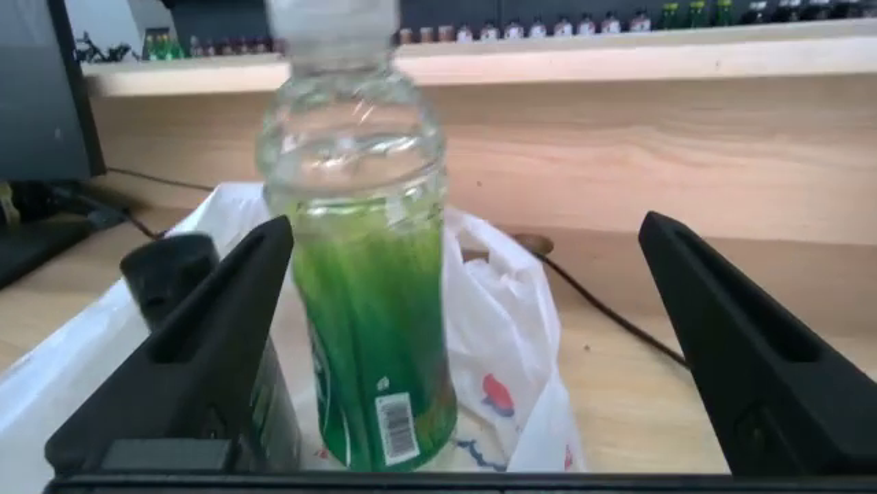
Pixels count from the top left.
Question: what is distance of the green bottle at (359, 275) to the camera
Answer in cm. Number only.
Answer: 17.2

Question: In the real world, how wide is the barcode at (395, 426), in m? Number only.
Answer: 0.016

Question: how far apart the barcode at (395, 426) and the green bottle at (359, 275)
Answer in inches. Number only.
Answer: 3.1

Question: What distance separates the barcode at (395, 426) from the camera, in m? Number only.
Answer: 0.206

